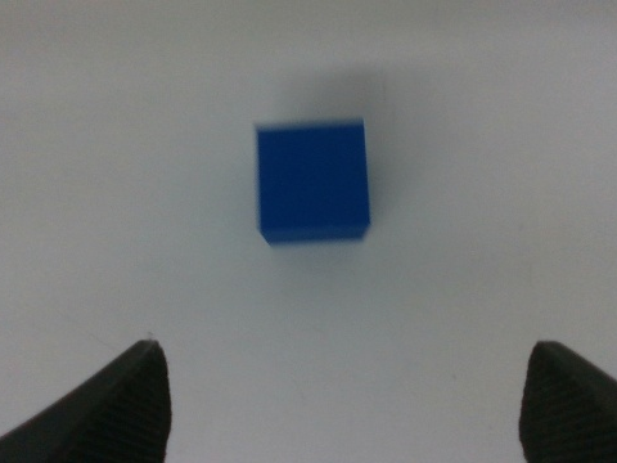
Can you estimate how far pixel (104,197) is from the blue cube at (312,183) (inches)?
4.8
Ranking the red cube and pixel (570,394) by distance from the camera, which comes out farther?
not in the image
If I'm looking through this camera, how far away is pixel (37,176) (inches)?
12.0
